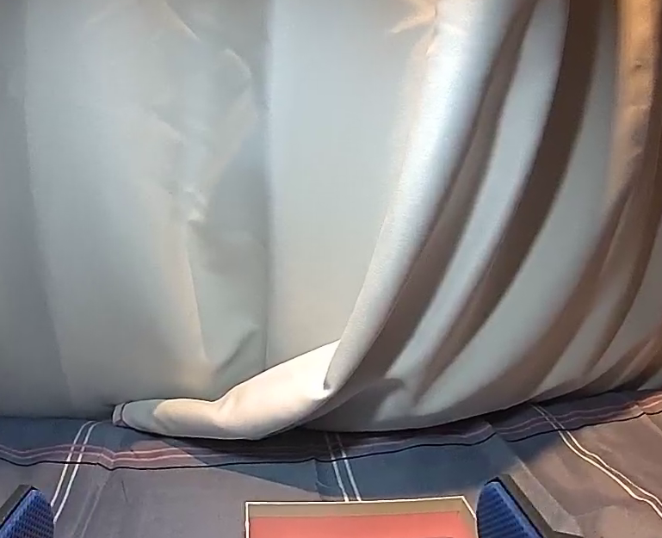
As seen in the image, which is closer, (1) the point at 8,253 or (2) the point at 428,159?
(2) the point at 428,159

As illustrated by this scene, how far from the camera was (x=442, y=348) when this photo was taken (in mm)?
531

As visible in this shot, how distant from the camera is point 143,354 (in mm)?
581

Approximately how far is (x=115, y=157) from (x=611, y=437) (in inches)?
26.77

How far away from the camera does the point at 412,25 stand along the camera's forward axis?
18.40 inches

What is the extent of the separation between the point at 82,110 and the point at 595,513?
2.054ft

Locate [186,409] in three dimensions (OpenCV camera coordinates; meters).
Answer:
(-0.162, 0.157, 0.564)

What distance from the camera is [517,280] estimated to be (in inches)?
22.20

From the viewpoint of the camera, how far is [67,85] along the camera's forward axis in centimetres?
41.9

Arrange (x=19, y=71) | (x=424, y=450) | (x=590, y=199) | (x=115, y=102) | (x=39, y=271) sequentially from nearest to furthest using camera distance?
(x=19, y=71) → (x=115, y=102) → (x=39, y=271) → (x=590, y=199) → (x=424, y=450)

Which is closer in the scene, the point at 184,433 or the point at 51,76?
the point at 51,76

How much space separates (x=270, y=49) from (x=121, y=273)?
272 millimetres

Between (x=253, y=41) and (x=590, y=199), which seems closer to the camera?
(x=253, y=41)

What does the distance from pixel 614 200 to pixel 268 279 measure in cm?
40.0

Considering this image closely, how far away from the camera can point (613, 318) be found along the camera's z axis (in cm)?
64.3

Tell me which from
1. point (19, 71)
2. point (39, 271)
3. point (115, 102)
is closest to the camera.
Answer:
point (19, 71)

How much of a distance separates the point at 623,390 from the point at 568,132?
448 mm

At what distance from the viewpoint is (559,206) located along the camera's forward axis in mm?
550

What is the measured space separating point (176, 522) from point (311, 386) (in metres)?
0.186

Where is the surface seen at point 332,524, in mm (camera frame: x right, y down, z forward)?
(6, 224, 428)

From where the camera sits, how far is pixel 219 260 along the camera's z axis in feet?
1.917

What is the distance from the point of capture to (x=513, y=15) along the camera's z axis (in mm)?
394

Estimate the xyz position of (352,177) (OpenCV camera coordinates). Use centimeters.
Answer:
(2.1, -8.7, 50.1)
